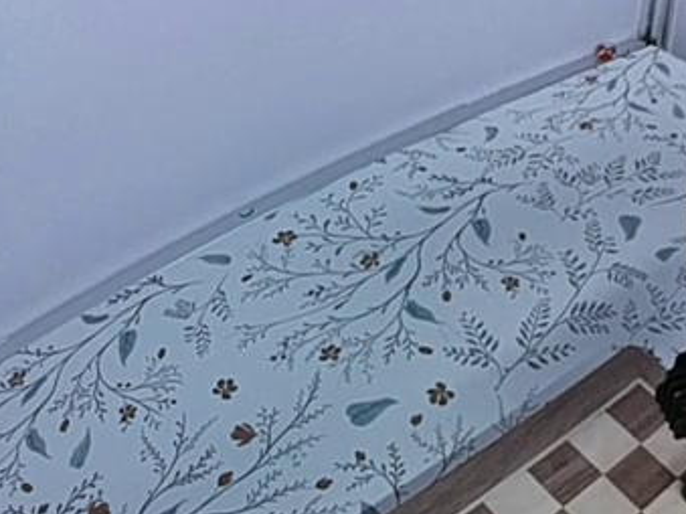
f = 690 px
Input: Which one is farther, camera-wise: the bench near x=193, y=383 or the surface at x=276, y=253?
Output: The surface at x=276, y=253
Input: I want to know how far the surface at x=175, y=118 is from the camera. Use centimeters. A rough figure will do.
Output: 53 cm
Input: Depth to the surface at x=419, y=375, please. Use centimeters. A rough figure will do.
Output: 44 cm
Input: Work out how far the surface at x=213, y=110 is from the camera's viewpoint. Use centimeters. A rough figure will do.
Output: 55 cm
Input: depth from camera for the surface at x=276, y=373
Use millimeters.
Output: 455 mm
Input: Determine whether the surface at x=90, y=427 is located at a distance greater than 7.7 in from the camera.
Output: Yes
